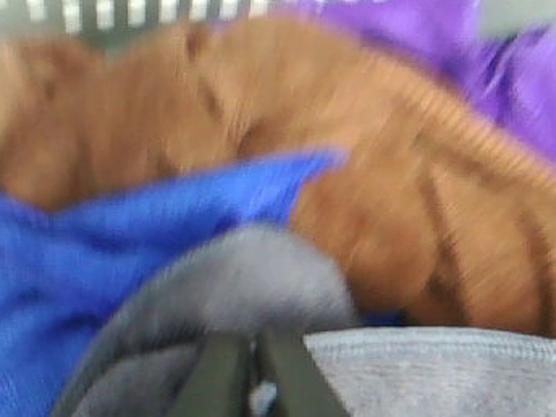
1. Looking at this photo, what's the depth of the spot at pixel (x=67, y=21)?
approx. 24.7 centimetres
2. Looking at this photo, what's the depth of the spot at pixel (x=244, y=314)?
approx. 18.4 centimetres
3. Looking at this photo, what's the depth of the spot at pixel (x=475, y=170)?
approx. 23.6 centimetres
